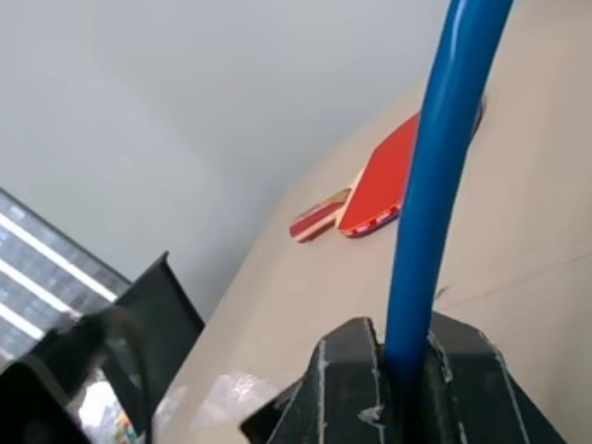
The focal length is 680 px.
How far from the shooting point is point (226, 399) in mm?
584

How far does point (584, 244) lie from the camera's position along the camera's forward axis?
0.299 m

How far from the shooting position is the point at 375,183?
1.928 ft

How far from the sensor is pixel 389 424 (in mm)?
67

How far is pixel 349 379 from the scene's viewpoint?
7.4 centimetres

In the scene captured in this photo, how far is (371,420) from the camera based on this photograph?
0.222ft

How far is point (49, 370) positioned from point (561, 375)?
0.185m

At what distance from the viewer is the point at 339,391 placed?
7.3cm

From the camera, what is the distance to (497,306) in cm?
32.6

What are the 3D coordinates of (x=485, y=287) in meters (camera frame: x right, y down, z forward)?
(0.097, 0.034, 0.346)

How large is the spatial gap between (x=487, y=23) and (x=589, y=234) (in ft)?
0.854

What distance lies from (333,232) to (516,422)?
1.879 ft

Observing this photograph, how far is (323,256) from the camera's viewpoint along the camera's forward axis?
0.616 metres

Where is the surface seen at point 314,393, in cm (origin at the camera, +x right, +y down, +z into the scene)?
(0.2, 1.9, 7.4)

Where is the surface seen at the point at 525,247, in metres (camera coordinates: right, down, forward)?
(0.114, 0.013, 0.338)
